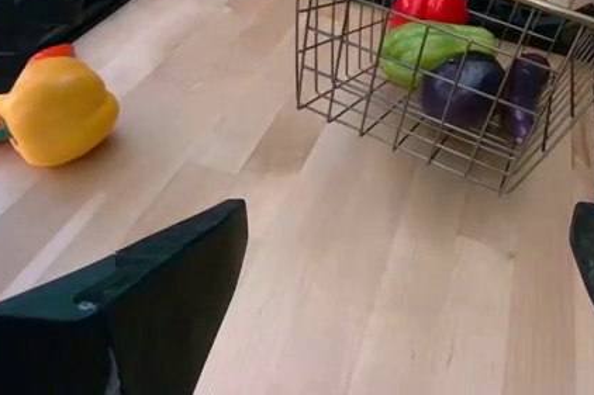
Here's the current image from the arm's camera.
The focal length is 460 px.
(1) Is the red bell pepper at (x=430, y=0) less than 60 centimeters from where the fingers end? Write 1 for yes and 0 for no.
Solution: 1
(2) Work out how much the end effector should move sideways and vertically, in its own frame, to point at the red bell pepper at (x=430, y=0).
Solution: The gripper should go 4.2 centimeters right and 4.0 centimeters up.
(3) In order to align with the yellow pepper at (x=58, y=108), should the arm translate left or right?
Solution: Left, judging by the image.
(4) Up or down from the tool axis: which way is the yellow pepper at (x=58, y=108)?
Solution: In the gripper's frame, pointing straight at the yellow pepper at (x=58, y=108) requires the gripper to move down.
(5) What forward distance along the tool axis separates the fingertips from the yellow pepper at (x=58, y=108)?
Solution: Approximately 23.0 centimeters.
